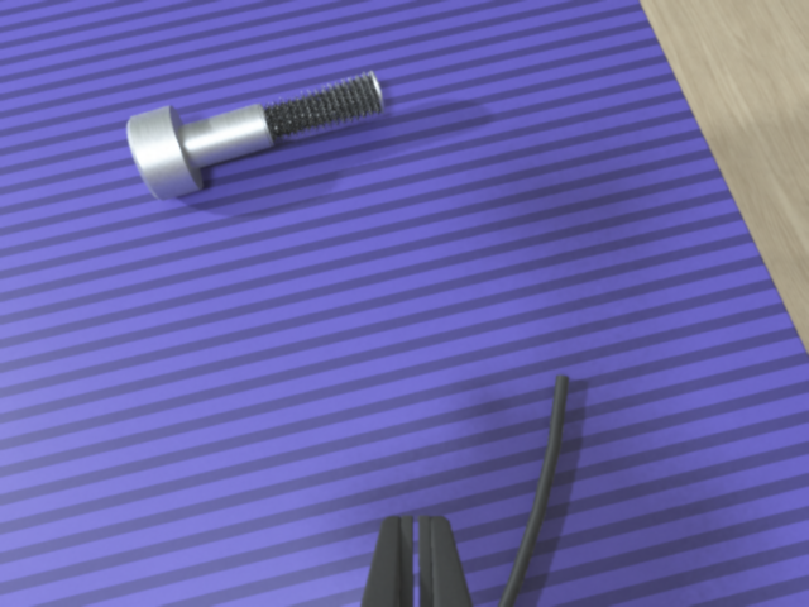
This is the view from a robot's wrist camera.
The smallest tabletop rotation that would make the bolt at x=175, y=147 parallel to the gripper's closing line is 17°.
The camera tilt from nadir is 22°.
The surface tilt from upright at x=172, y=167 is 33°.
